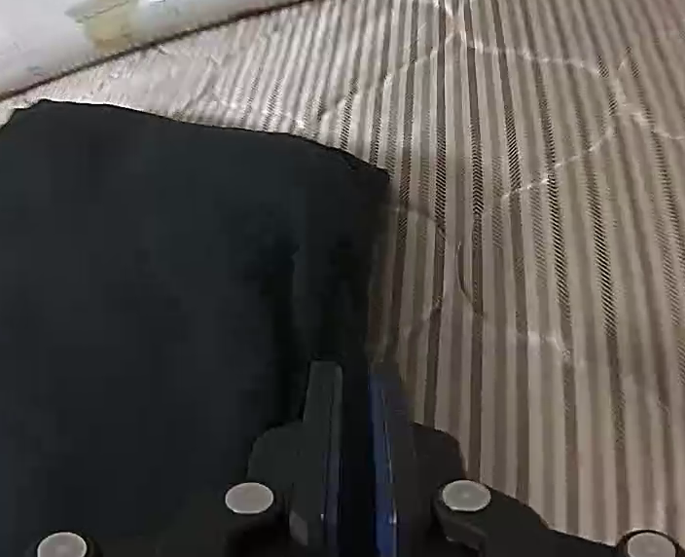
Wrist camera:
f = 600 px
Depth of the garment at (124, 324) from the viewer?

About 182 mm from the camera.

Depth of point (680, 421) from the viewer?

About 163 mm from the camera.

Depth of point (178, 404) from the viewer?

About 158 mm from the camera.

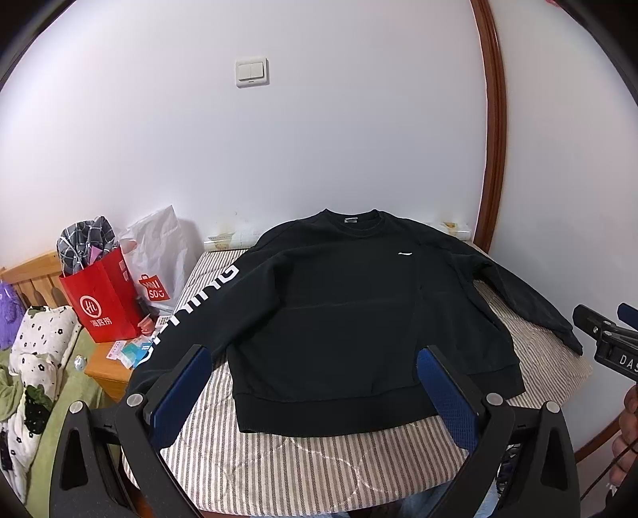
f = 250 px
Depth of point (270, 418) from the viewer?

About 249 mm from the camera.

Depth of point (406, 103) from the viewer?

About 544 mm from the camera.

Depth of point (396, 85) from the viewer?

About 515 mm from the camera.

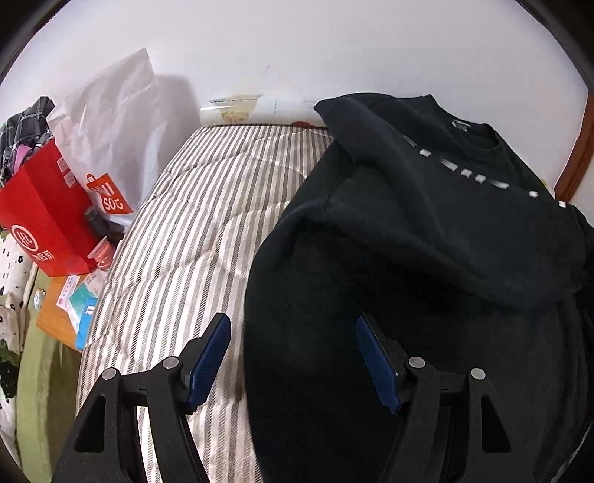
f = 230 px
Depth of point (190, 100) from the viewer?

About 288 mm from the camera.

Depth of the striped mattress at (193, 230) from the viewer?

About 179 mm from the camera.

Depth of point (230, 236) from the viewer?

About 178 mm from the camera.

